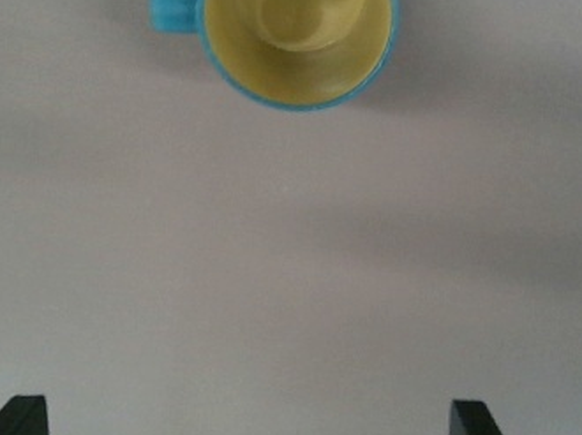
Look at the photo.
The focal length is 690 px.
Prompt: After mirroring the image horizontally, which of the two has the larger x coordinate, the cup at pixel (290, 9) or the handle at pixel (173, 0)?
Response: the handle

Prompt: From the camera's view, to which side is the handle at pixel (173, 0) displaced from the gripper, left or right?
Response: left

